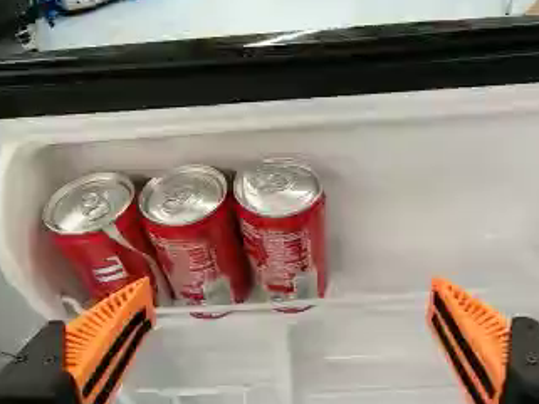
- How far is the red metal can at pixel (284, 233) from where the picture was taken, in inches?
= 9.1
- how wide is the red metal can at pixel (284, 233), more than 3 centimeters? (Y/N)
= Y
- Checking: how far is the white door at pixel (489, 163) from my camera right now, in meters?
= 0.267
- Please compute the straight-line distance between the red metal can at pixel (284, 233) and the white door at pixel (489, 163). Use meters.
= 0.148
